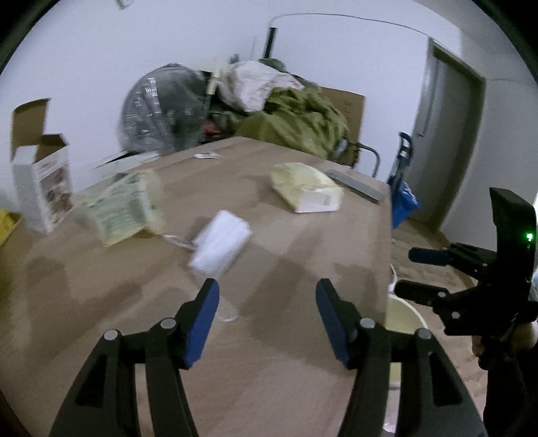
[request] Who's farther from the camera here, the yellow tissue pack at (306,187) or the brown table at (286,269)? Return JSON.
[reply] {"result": "yellow tissue pack"}
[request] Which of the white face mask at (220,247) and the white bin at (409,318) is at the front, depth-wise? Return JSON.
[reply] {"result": "white face mask"}
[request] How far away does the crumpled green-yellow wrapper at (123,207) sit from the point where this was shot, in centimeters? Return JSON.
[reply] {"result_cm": 20.9}
